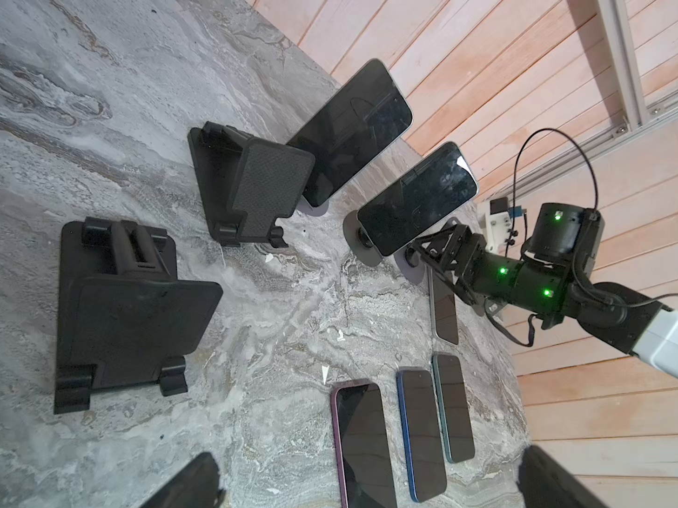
Horizontal direction the separate black folding stand at x=133, y=316 must be moved in the image to align with the gripper: right.
The separate black folding stand at x=133, y=316, when compared with the phone at x=369, y=504 in the photo, sits on the left.
Pushing the separate black folding stand at x=133, y=316 to the phone at x=369, y=504 moves it, in depth from the camera, farther
